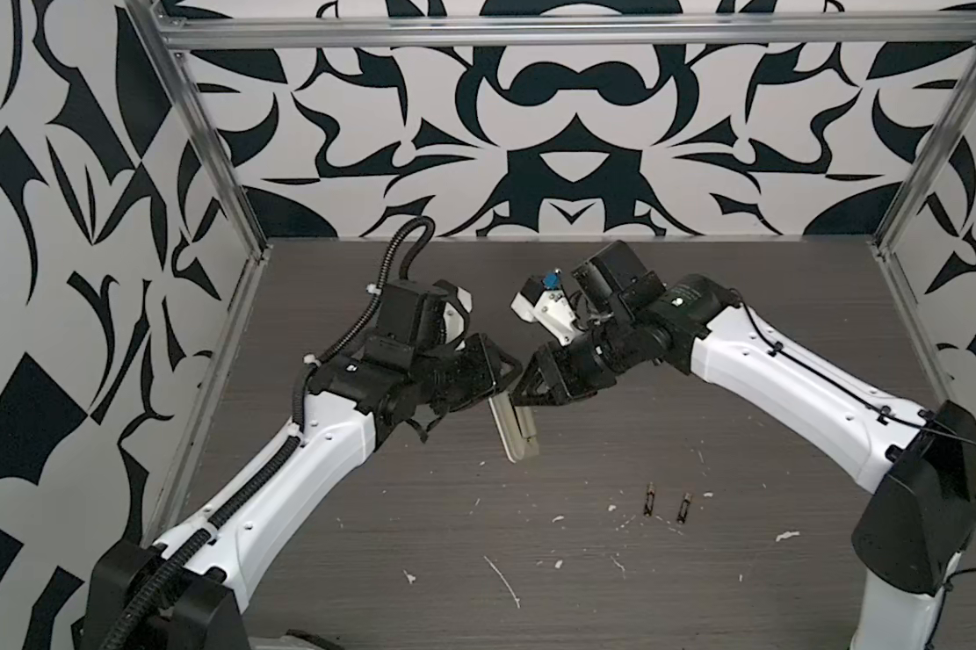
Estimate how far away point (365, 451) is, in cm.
56.6
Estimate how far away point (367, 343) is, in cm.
64.0
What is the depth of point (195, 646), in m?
0.404
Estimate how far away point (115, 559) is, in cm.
42.3
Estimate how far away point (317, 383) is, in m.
0.580
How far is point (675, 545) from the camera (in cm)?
88.0
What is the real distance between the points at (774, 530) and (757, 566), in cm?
5.6
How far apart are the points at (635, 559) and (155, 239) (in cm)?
81.8
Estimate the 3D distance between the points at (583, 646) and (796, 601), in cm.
27.2
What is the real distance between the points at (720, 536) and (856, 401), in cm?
44.5
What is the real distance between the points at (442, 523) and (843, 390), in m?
0.582
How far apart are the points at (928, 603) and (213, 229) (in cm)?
112.6
